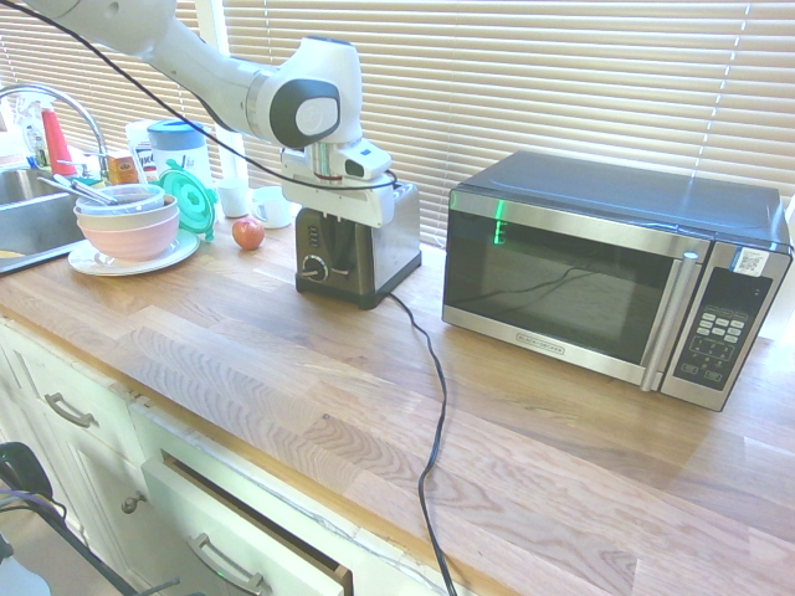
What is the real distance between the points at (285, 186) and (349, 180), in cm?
14.2
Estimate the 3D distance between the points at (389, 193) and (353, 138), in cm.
9.2
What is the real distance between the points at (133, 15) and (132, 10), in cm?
0.4
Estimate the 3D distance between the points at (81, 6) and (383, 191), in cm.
40.1
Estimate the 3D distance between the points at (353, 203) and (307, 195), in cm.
8.9
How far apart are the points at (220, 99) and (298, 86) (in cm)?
12.1
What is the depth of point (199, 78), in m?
0.616
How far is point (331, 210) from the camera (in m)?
0.780
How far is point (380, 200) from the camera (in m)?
0.717
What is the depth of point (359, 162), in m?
0.695
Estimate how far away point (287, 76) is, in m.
0.595
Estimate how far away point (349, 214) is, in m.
0.764
